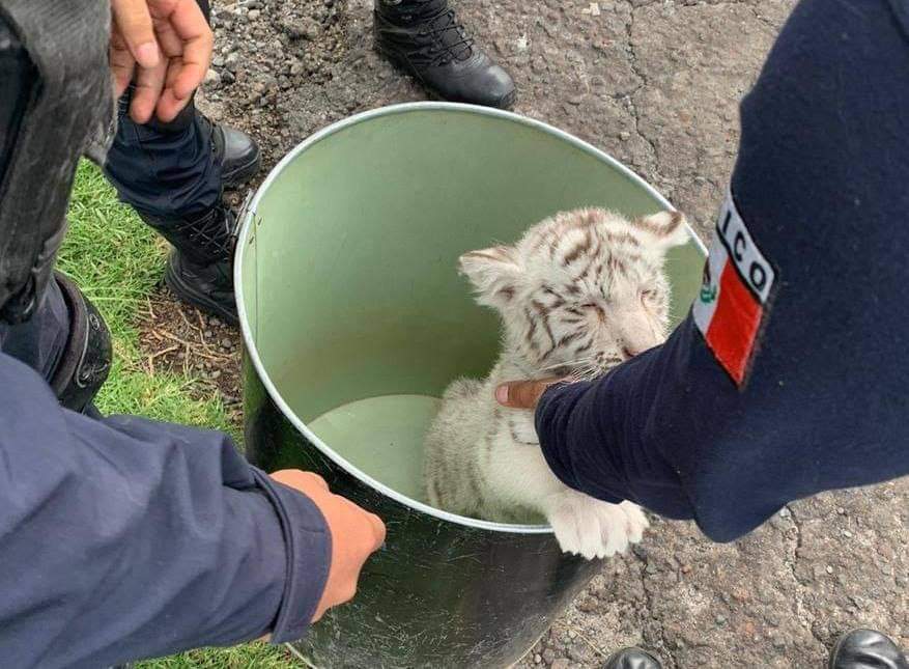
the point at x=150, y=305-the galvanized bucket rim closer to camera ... The galvanized bucket rim.
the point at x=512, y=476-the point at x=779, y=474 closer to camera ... The point at x=779, y=474.
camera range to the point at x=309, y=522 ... 1.4 meters.
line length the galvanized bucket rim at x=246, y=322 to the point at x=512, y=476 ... 0.5 meters.
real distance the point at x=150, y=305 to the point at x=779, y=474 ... 1.3 meters.
